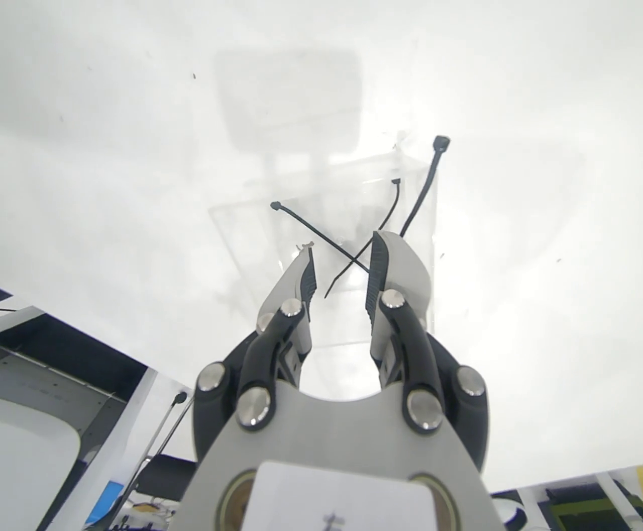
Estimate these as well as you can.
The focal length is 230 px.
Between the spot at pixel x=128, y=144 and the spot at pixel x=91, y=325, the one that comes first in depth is the spot at pixel x=128, y=144.
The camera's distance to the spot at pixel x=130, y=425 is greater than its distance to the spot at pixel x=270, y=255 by 161 millimeters.
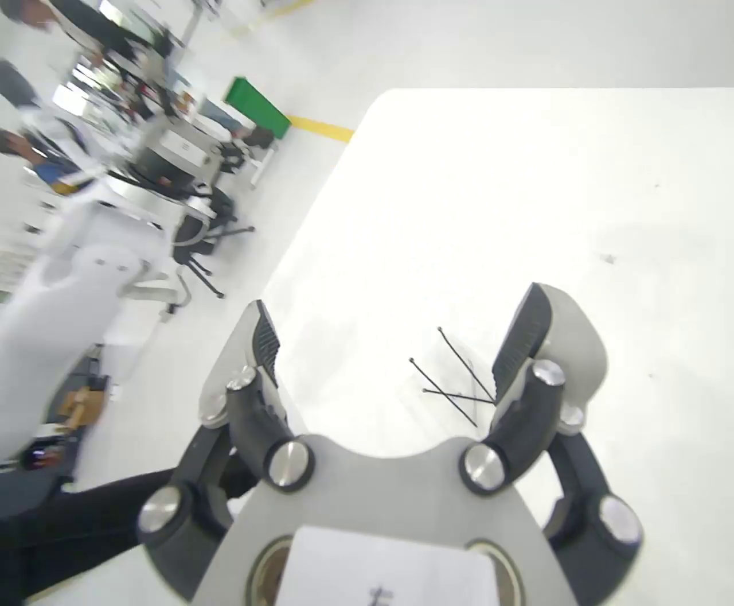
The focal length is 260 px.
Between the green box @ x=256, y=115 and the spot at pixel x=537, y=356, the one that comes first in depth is the spot at pixel x=537, y=356.
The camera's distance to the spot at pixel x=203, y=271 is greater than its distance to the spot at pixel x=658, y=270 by 2312 millimeters.
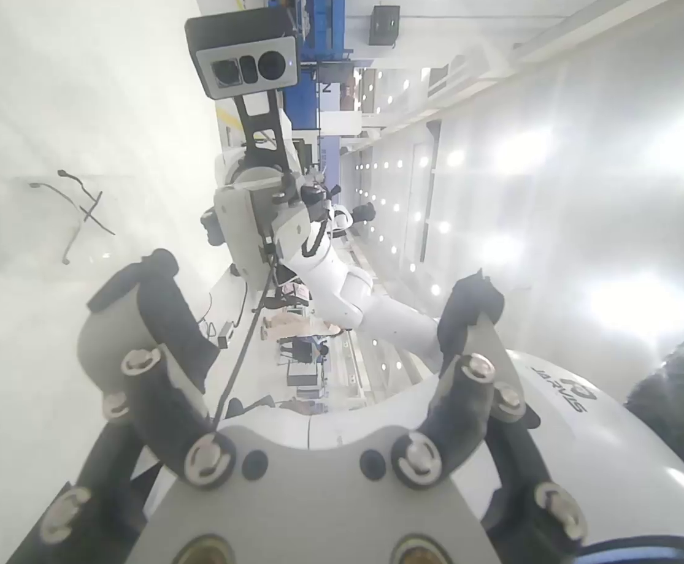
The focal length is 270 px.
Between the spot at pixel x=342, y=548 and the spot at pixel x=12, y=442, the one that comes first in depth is the spot at pixel x=342, y=548.
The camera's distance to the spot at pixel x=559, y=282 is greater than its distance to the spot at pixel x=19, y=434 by 2939 millimeters.
